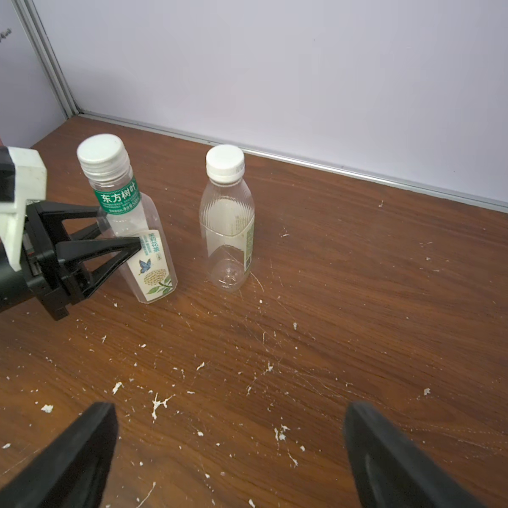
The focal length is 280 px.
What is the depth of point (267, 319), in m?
0.41
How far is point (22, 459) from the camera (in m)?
0.31
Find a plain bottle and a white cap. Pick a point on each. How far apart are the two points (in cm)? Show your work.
Plain bottle: at (227, 203), depth ≈ 32.0 cm
White cap: at (224, 155), depth ≈ 30.3 cm
Difference in the image plane ≈ 4.5 cm
Depth difference = 32.0 - 30.3 = 1.7 cm
Total distance = sqrt(difference in the image plane^2 + depth difference^2) = sqrt(4.5^2 + 1.7^2) = 4.8 cm
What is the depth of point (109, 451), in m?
0.09
